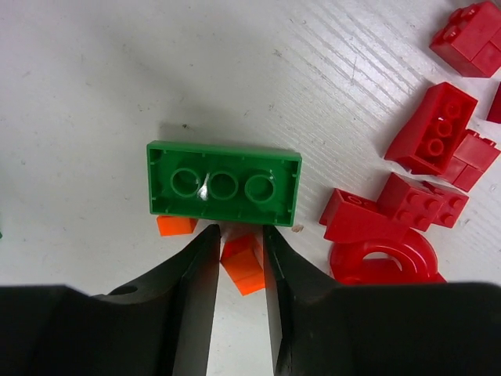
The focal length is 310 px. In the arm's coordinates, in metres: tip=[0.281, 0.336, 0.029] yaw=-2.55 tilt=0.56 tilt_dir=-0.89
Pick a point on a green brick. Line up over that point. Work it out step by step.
Green brick: pixel (220, 183)
Going straight down, the gripper lands at: (241, 227)
Offset right in the picture ≈ -0.008 m
Offset up in the picture ≈ 0.026 m
Picture right, in the arm's axes = (cos(yaw), sin(yaw)) = (cos(-2.55), sin(-2.55)) = (-0.830, -0.558)
Picture up, in the arm's axes = (-sin(yaw), cos(yaw)) = (0.558, -0.830)
Move = offset right × picture right + offset up × picture up = -0.008 × (-0.830, -0.558) + 0.026 × (0.558, -0.830) = (0.021, -0.017) m
Goal = tip + move = (0.281, 0.336) + (0.021, -0.017) = (0.302, 0.319) m
Distance to move = √(0.021² + (-0.017)²) = 0.027 m
Lined up already (within 0.02 m)? 0.027 ≥ 0.02, so no
